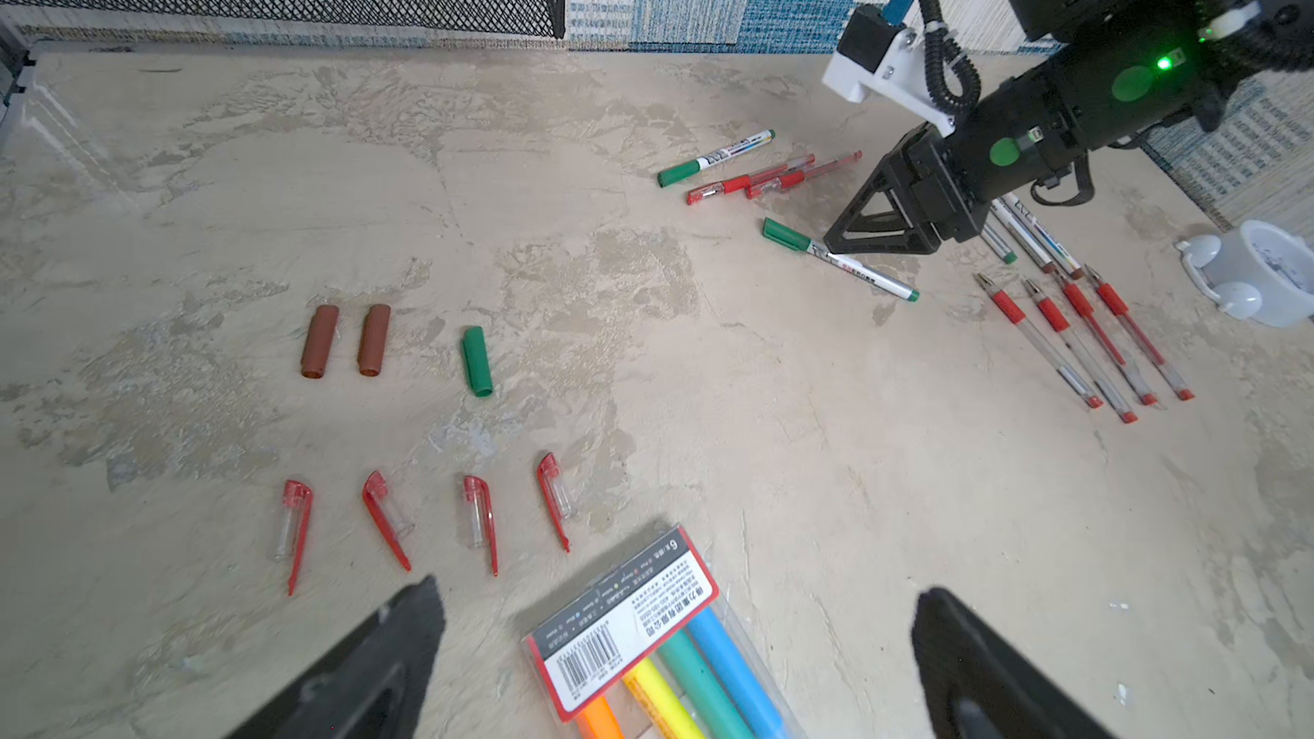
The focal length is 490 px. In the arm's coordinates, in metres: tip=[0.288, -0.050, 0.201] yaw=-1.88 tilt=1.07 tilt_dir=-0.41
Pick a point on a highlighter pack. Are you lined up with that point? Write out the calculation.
Highlighter pack: at (647, 664)
Going straight down, the gripper lands at: (605, 661)
Gap right in the image ≈ 0.021 m
Gap up in the image ≈ -0.002 m
Image right, in the arm's axes = (cos(yaw), sin(yaw)) = (cos(-1.88), sin(-1.88)) = (-0.304, -0.953)
Image up, in the arm's axes = (-sin(yaw), cos(yaw)) = (0.953, -0.304)
Move = gap right × image right + gap up × image up = 0.021 × (-0.304, -0.953) + (-0.002) × (0.953, -0.304) = (-0.008, -0.019) m
Goal = tip + move = (0.288, -0.050) + (-0.008, -0.019) = (0.280, -0.069) m
Distance to move = √((-0.008)² + (-0.019)²) = 0.021 m
Lined up (within 0.02 m)? 0.021 ≥ 0.02, so no
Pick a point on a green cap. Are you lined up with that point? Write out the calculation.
Green cap: at (773, 231)
Going straight down, the gripper lands at: (605, 661)
Gap right in the image ≈ 0.122 m
Gap up in the image ≈ 0.289 m
Image right, in the arm's axes = (cos(yaw), sin(yaw)) = (cos(-1.88), sin(-1.88)) = (-0.304, -0.953)
Image up, in the arm's axes = (-sin(yaw), cos(yaw)) = (0.953, -0.304)
Move = gap right × image right + gap up × image up = 0.122 × (-0.304, -0.953) + 0.289 × (0.953, -0.304) = (0.238, -0.204) m
Goal = tip + move = (0.288, -0.050) + (0.238, -0.204) = (0.526, -0.254) m
Distance to move = √(0.238² + (-0.204)²) = 0.313 m
Lined up (within 0.02 m)? 0.313 ≥ 0.02, so no
